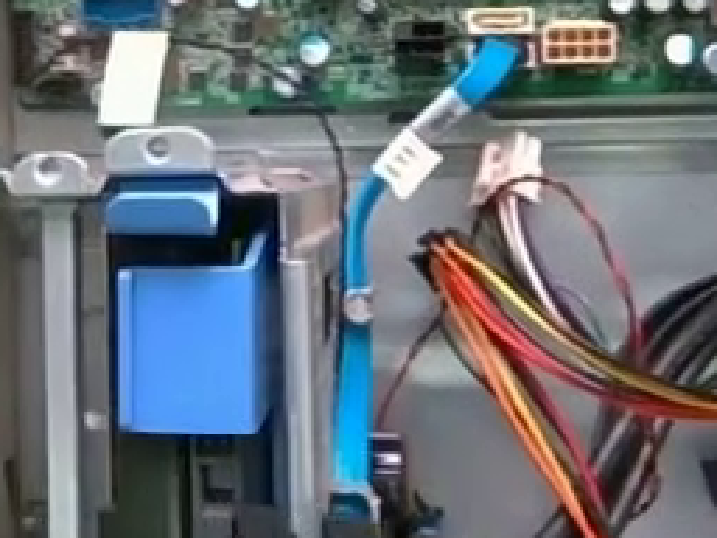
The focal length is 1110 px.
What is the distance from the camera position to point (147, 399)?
17.5cm

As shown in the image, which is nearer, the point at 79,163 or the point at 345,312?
the point at 79,163

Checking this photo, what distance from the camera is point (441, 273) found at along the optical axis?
0.279 m

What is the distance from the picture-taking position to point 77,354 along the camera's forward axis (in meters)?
0.179

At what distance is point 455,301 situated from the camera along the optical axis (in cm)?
26.9

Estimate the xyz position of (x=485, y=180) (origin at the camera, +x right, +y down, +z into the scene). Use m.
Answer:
(0.034, -0.025, 0.307)

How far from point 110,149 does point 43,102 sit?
6.07 inches

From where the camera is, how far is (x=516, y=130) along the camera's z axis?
0.311m

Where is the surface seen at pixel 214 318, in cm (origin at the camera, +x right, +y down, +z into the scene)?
(-2.3, 0.7, 17.4)

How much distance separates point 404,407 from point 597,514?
8.4 cm

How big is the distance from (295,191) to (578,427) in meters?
0.131

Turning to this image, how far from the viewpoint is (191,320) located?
17.4 cm

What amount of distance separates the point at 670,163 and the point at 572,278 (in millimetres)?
41

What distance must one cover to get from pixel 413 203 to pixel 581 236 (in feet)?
0.154

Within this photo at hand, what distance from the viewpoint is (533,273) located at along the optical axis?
293 millimetres

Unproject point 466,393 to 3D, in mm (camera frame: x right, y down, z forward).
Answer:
(30, 35, 330)

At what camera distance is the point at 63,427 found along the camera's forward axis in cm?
18.0

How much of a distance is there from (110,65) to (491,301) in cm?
10.3

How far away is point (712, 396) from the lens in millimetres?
251
